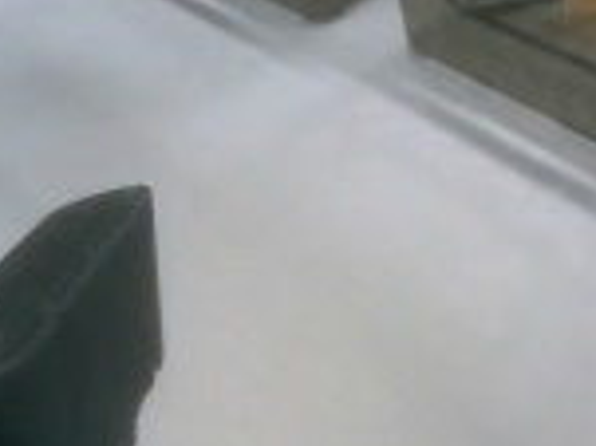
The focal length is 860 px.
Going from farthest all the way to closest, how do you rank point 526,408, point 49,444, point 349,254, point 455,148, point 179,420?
point 455,148 → point 349,254 → point 179,420 → point 526,408 → point 49,444

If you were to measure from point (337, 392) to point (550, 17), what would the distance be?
0.552 ft

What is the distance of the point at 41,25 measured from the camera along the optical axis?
412mm

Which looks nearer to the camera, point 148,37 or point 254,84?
point 254,84

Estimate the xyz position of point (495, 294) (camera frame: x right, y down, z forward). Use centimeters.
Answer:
(5.6, 2.0, 23.9)

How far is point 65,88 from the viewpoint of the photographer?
14.47 inches

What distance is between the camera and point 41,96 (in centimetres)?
36.8

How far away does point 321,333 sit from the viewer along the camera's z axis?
244 mm

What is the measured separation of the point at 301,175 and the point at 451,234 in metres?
0.060

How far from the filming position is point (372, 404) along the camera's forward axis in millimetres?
223

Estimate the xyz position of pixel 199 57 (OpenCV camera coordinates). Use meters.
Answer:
(-0.041, -0.070, 0.363)

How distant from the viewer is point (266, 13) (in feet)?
1.231

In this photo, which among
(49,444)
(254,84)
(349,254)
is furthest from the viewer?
(254,84)

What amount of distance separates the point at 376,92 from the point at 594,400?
14.9cm

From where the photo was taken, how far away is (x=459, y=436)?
0.693ft

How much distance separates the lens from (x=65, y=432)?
0.073m

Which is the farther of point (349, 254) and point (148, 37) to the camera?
point (148, 37)

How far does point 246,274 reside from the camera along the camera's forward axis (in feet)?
0.879

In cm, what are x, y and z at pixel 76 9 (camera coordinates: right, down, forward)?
(-10.5, -10.3, 41.7)

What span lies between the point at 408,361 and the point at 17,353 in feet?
0.568

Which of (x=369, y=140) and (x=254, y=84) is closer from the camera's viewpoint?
(x=369, y=140)

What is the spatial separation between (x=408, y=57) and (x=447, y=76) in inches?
0.88

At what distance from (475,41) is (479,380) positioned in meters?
0.125
